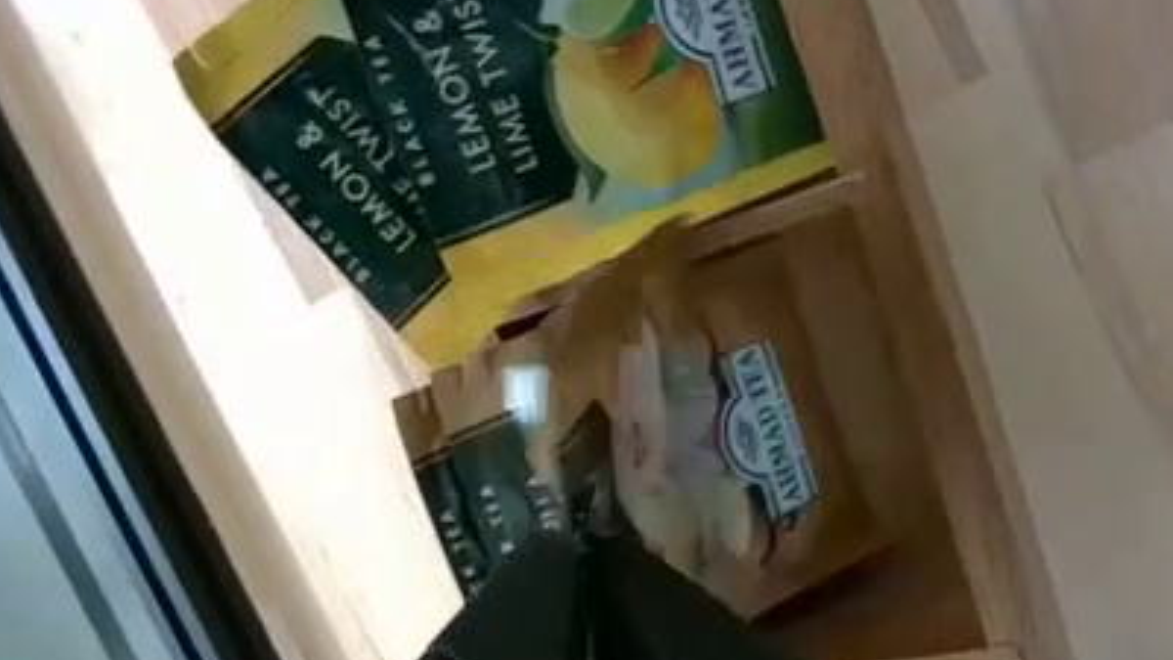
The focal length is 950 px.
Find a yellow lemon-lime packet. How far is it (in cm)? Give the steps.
Position in the image: (271, 71)
Opposite edges: (245, 5), (387, 317)
Span in the image = sqrt((387 - 245)^2 + (317 - 5)^2) = 343 px
Real span ≈ 5.5 cm
Depth = focal length * real span / span in the image = 950 * 5.5 / 343 = 15.2 cm
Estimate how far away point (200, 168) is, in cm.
25.5
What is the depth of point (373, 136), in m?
0.16
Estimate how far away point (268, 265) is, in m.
0.25
